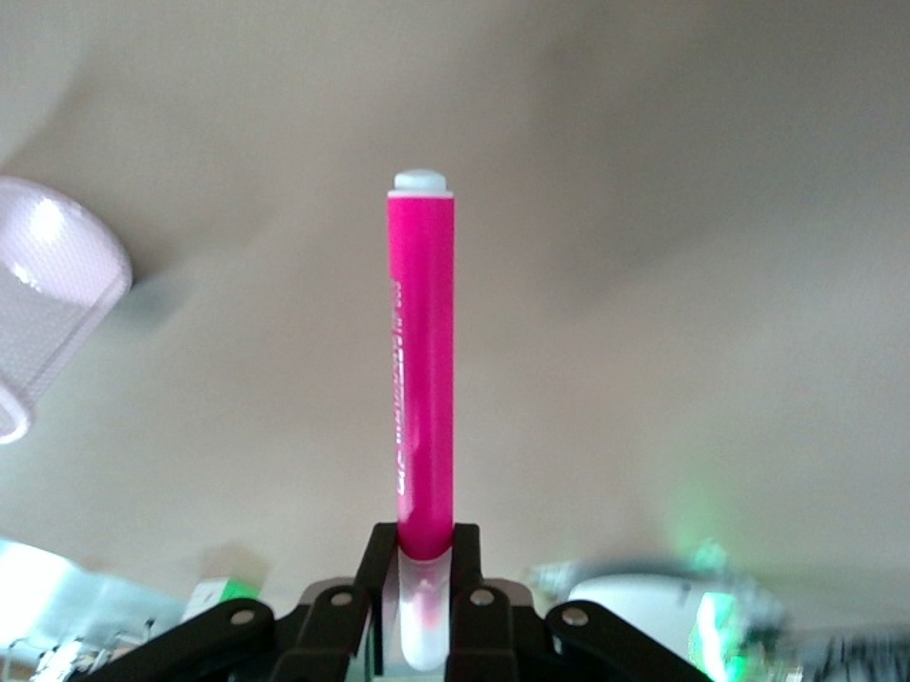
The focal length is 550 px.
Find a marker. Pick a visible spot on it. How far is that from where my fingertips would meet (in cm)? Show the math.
Where the fingertips would meet: pixel (424, 555), depth ~ 16.4 cm
Marker: pixel (421, 205), depth ~ 10.8 cm
Ahead = object depth - fingertip depth = 10.8 - 16.4 = -5.6 cm
Right of the fingertips ~ 0.3 cm
Down from the fingertips ~ -9.0 cm
Distance = sqrt(ahead**2 + right**2 + down**2) = sqrt((-5.6)**2 + 0.3**2 + (-9.0)**2) = 10.6 cm
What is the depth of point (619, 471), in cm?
37.7
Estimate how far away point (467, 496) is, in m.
0.437
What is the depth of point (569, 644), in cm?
10.2
